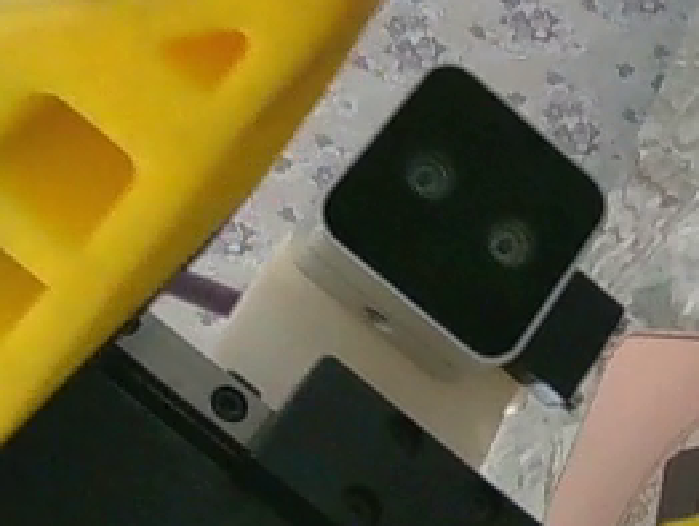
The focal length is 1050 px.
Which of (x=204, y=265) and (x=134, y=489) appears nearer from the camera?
(x=134, y=489)

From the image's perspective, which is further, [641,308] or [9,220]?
[641,308]

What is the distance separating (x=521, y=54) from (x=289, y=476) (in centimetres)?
64.5

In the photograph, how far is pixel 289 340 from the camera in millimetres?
176

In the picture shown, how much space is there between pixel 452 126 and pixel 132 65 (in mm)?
107

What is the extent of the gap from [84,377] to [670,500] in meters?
0.219

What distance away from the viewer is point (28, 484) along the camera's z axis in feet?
0.416

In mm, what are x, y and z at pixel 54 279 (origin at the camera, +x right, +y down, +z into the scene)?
(-24, 1, 88)

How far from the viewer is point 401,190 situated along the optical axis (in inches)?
6.95

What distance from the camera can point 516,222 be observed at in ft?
0.592

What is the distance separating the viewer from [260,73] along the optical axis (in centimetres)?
7.9

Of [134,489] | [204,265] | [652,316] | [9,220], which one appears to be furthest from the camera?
[204,265]

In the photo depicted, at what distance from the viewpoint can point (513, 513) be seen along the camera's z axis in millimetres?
155

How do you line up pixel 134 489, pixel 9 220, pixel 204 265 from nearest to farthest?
pixel 9 220
pixel 134 489
pixel 204 265

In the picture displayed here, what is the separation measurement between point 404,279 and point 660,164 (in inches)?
20.08

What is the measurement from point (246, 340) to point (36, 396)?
8.0cm

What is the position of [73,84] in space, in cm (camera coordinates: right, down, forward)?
(-2.1, -1.4, 8.2)

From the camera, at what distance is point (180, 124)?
0.081 metres

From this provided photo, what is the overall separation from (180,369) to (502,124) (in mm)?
72

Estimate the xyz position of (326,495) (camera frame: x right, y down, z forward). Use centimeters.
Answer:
(-0.3, 3.1, 14.1)

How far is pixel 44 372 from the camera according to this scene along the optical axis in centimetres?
9.2

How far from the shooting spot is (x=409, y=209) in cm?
17.6
